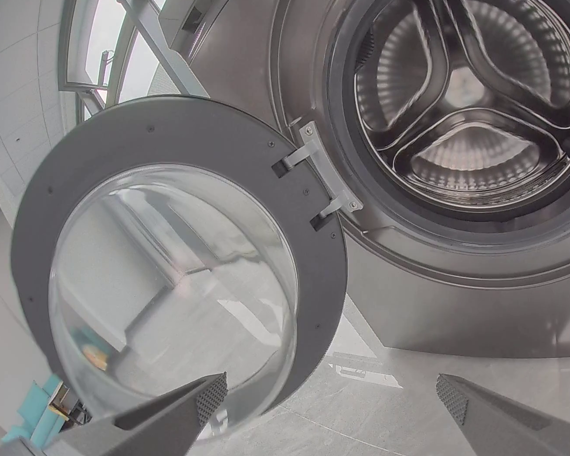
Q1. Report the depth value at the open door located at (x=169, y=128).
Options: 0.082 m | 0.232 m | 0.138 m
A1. 0.232 m

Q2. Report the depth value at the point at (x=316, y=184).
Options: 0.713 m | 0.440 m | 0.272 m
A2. 0.272 m

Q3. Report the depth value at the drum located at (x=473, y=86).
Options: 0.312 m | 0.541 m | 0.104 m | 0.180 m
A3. 0.312 m

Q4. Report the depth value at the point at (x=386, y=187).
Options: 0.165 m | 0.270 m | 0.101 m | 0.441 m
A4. 0.270 m

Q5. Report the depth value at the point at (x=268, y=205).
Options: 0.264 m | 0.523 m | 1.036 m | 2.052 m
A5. 0.264 m

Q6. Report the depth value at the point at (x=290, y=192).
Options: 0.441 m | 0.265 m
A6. 0.265 m

